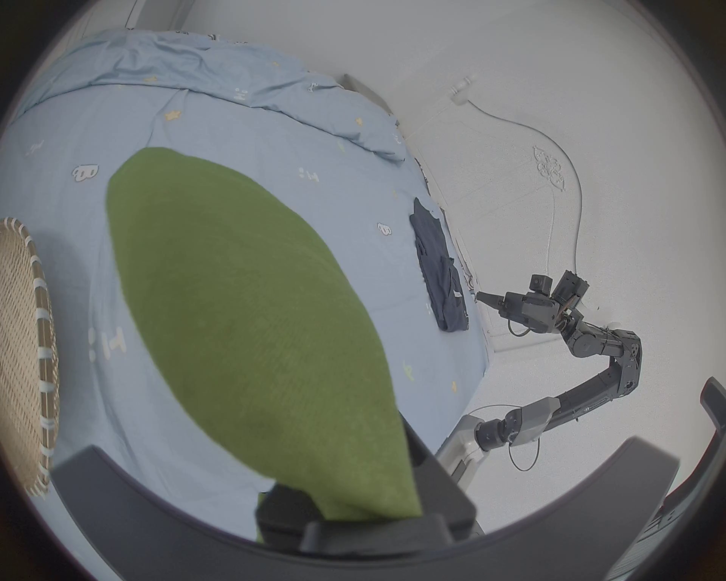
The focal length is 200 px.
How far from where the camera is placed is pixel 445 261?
0.624m

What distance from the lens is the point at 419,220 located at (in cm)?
63.1

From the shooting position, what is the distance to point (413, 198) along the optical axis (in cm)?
71.2

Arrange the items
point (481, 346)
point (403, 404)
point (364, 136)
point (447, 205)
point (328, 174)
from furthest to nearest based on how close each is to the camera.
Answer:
point (447, 205) > point (481, 346) > point (364, 136) > point (328, 174) > point (403, 404)

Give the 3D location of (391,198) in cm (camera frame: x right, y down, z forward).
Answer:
(9.2, -29.5, 58.5)

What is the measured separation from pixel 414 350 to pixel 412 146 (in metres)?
1.156

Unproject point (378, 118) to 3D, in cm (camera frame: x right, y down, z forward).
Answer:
(6.1, -67.1, 60.8)

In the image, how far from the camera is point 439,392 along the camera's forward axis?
0.443 meters

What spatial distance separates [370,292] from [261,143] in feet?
1.236

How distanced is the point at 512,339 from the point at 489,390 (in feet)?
0.848

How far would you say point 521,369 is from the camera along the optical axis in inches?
26.82

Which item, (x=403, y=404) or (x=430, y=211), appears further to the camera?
(x=430, y=211)

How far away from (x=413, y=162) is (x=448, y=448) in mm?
1185

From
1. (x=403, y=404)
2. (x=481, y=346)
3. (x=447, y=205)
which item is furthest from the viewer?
(x=447, y=205)

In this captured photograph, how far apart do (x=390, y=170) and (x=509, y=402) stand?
3.717ft

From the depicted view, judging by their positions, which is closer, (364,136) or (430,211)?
(364,136)

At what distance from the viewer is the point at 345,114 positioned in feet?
1.585

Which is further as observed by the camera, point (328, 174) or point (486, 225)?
point (486, 225)

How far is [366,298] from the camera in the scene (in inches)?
14.66

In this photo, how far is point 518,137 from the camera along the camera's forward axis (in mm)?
592

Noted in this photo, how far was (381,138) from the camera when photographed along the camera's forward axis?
0.601 meters

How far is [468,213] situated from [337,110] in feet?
2.329

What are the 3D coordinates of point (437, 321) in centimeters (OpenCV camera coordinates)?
(20.9, 8.6, 53.0)
